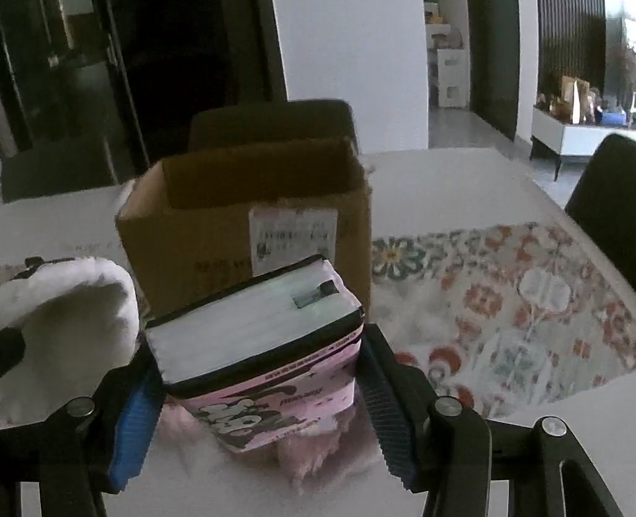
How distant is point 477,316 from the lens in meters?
0.396

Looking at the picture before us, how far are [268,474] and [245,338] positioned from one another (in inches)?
9.51

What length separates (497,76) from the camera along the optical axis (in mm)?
2805

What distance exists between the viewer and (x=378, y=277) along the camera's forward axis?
46.2 cm

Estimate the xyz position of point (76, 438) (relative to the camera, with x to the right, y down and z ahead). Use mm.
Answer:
(-45, 37, 58)

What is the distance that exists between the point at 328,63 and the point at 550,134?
1.633 meters

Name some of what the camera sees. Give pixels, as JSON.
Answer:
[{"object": "low sideboard", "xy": [586, 132]}]

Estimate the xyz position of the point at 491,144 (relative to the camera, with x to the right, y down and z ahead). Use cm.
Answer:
(137.4, -84.2, 266.6)

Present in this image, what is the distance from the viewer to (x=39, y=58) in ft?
4.306

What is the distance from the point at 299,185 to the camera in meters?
0.454

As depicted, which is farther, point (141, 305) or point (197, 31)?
point (197, 31)

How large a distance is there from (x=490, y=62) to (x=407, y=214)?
316.2cm

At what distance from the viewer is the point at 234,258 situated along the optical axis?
0.341 meters

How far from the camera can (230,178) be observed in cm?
44.5

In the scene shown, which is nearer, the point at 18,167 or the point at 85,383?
the point at 85,383

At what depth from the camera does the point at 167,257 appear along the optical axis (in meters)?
0.338

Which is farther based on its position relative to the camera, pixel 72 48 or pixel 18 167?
pixel 72 48

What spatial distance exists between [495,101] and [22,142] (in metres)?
3.589
